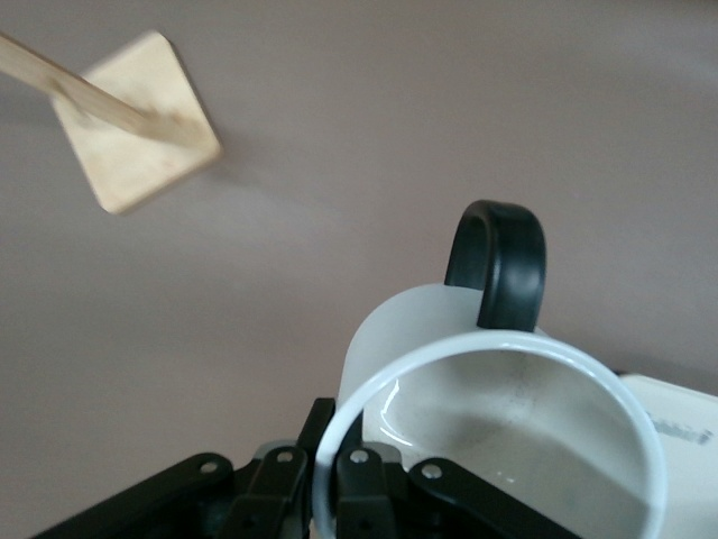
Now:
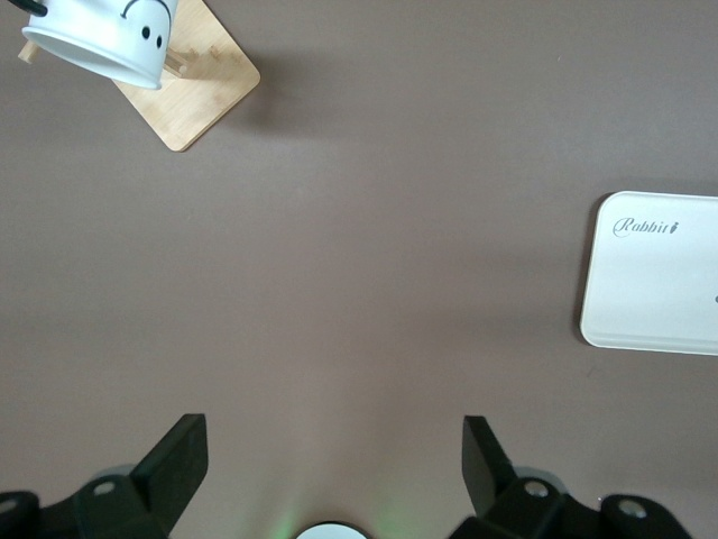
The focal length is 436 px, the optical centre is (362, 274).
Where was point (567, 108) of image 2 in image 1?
[575, 255]
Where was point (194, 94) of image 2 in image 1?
[143, 155]
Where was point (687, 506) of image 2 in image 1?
out of view
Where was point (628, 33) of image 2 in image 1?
[663, 182]
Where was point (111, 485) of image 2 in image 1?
on the gripper
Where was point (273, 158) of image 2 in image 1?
[213, 242]
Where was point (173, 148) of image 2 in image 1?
[106, 208]
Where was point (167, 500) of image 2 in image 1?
on the gripper
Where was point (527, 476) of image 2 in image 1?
on the gripper
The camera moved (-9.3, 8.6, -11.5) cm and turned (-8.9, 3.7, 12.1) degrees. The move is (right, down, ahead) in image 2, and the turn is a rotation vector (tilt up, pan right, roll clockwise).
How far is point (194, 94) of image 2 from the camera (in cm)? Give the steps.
Same point in image 1: (143, 155)
Lens distortion: small
With the camera's turn undone = (143, 155) rotated by (8.9, -3.7, -12.1) degrees = (65, 130)
Shift in x = 65 - 194 = -129 px
Pixels from centre = 65 - 362 = -297 px
Depth = (focal length · move right - pixels from centre · move ahead) / shift = (436 · (-9.3) - (-297) · (-11.5)) / (-129) = (-4054.8 - 3415.5) / (-129) = -7470.3 / (-129) = 57.9 cm
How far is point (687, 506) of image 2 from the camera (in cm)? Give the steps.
Same point in image 1: out of view, so can't triangulate
Estimated depth ≈ 67.2 cm
